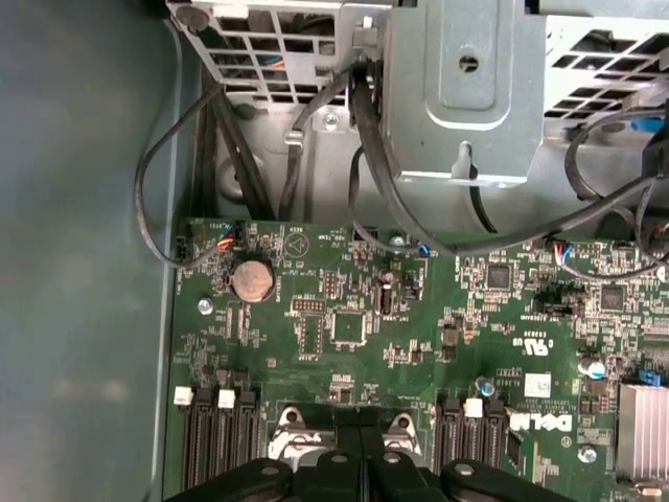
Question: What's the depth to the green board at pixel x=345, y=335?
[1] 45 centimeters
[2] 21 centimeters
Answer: [2] 21 centimeters

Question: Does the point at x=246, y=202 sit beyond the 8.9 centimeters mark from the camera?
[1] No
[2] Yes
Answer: [2] Yes

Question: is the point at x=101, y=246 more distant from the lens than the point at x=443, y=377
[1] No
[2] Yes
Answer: [1] No

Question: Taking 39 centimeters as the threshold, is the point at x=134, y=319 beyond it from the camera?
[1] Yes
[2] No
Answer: [2] No

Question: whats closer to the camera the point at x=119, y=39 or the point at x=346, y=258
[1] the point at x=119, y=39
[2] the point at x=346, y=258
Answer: [1] the point at x=119, y=39

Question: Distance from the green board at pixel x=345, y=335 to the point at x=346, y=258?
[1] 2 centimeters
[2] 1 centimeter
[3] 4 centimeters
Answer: [3] 4 centimeters

